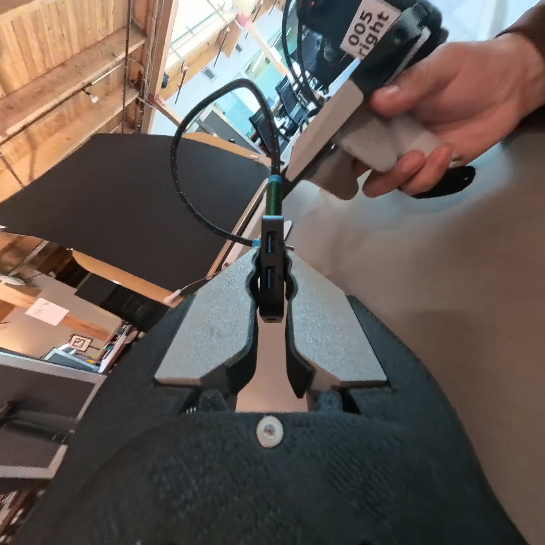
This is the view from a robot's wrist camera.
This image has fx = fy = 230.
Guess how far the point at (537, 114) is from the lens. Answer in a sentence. Measured from the camera, the point at (537, 114) is 18.6 centimetres away.
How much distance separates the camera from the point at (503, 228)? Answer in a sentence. The z-distance from the camera to the point at (503, 228) is 16.8 centimetres.
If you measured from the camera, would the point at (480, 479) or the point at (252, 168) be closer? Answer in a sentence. The point at (480, 479) and the point at (252, 168) differ in depth, and the closer of them is the point at (480, 479).
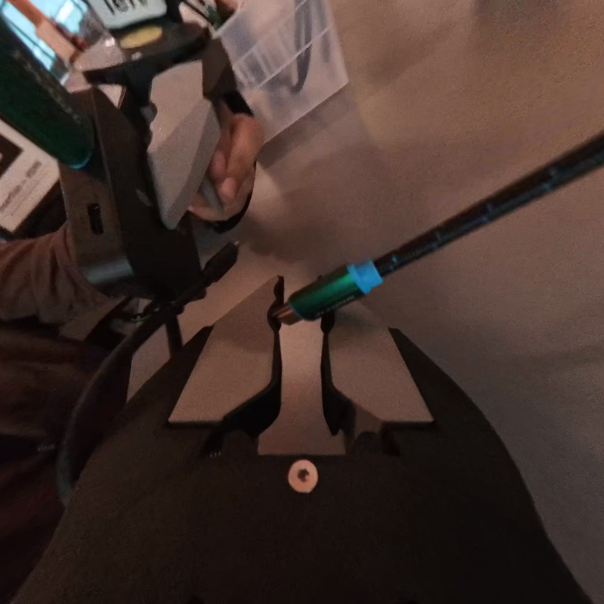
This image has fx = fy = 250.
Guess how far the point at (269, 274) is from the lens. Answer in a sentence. Measured from the camera, the point at (269, 274) is 22.2 centimetres away.
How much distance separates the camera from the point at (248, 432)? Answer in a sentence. The z-distance from the camera to the point at (248, 432) is 7.0 centimetres.
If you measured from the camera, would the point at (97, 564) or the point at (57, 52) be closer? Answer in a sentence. The point at (97, 564) and the point at (57, 52) differ in depth, and the closer of them is the point at (97, 564).
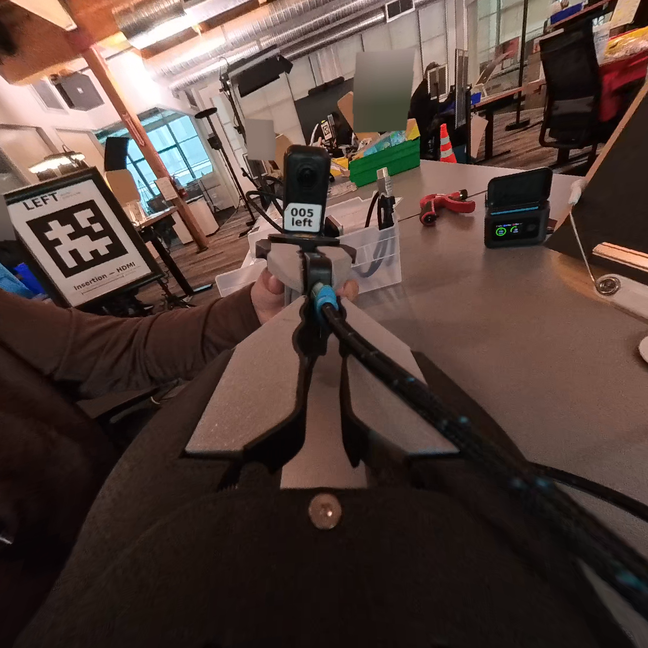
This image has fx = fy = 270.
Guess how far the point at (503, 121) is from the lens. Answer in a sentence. Measured from the camera, the point at (503, 121) is 485.9 centimetres away.
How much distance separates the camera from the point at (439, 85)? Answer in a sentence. The z-distance from the camera to the point at (439, 85) is 329.8 centimetres.
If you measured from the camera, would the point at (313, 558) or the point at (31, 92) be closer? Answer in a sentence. The point at (313, 558) and the point at (31, 92) differ in depth, and the closer of them is the point at (313, 558).
